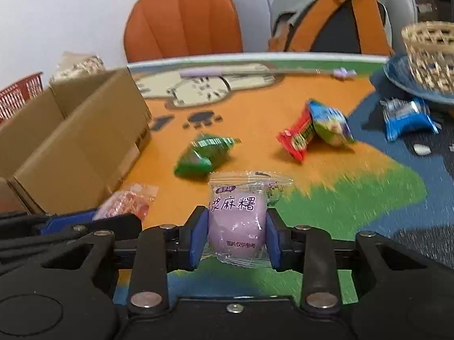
After a horizontal flip of the picture, would the green packet @ <205, 152> sit further to the left or right than the red packet @ <293, 134>? Answer: right
Which way would you flick the green packet @ <205, 152>, right or left from the camera's view, to shrink its gap to the red packet @ <293, 134>? Answer: right
